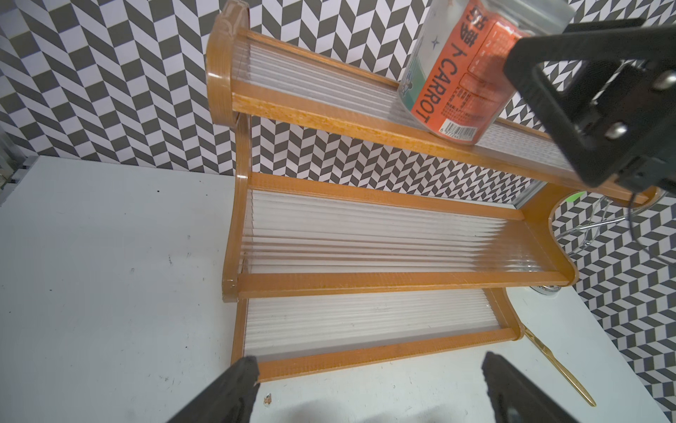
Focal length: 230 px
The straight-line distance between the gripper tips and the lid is eight inches.
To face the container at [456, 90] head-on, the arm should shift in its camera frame up.
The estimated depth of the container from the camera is six inches.
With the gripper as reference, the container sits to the right.
